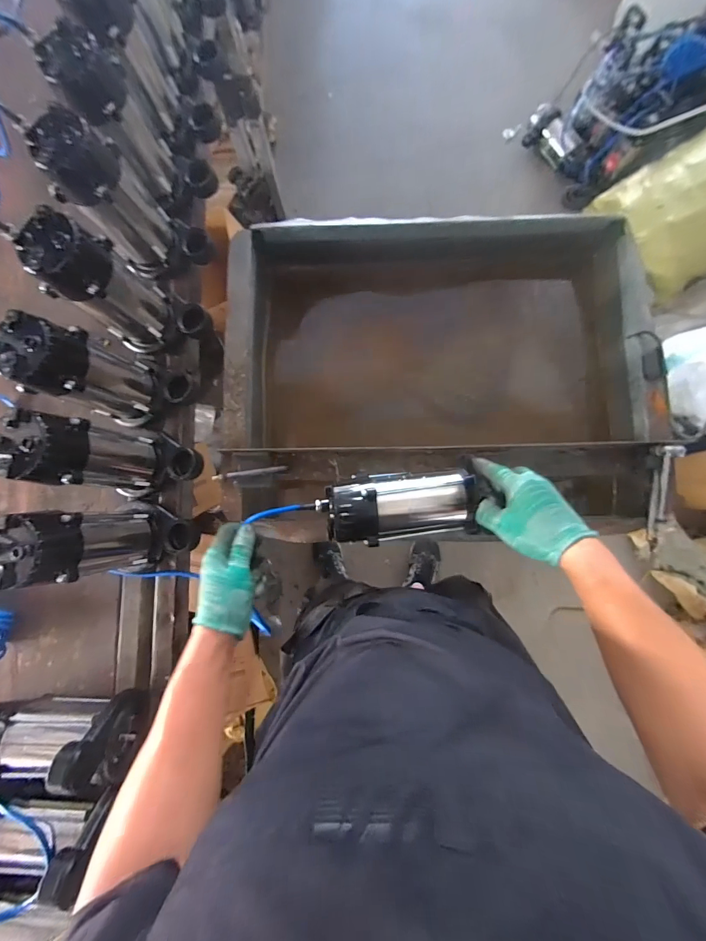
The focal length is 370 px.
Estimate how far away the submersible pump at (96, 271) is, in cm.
57.7
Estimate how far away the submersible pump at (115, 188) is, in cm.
58.6
